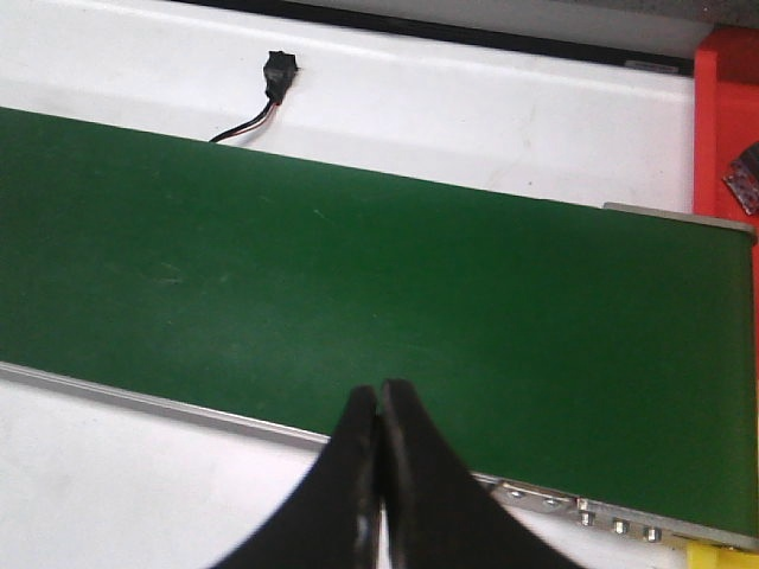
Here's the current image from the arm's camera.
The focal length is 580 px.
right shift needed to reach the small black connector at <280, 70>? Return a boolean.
false

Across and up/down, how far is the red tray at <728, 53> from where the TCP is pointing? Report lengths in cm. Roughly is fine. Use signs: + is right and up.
(24, 7)

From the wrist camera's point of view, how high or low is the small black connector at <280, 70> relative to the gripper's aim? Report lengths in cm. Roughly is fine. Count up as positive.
6

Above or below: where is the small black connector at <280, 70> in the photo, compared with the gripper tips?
above

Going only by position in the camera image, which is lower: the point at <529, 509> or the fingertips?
the point at <529, 509>

